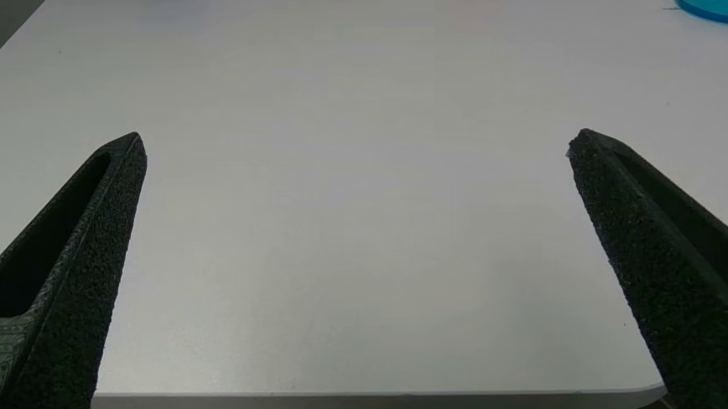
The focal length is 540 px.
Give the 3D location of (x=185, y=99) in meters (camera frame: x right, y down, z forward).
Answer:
(-0.124, -0.073, 0.363)

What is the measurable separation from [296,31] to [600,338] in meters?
0.316

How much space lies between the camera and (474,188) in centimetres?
30.4

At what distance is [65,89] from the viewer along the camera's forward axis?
1.227 feet

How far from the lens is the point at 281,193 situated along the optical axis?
0.300m

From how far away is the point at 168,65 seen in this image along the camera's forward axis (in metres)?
0.396

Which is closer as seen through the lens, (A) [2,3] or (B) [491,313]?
(B) [491,313]

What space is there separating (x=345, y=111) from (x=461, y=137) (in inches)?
3.03

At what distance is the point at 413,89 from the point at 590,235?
0.507 feet

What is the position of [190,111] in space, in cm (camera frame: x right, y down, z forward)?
(-11.7, -6.2, 35.4)

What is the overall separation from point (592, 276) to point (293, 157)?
0.170 m

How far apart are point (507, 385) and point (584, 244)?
0.293 feet

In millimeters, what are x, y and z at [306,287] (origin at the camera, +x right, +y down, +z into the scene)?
(-27, 38, 257)

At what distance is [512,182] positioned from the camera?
30.8 centimetres

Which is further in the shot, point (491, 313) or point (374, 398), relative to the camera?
point (491, 313)

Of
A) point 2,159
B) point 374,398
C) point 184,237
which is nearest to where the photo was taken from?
point 374,398

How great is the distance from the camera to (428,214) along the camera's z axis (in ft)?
0.951

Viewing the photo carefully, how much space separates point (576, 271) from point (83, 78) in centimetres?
35.4

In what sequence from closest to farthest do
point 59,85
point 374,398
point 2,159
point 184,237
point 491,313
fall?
point 374,398 → point 491,313 → point 184,237 → point 2,159 → point 59,85

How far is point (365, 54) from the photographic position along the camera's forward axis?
407 mm

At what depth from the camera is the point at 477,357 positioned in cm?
23.5

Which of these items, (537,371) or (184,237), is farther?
(184,237)

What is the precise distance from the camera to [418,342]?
239mm
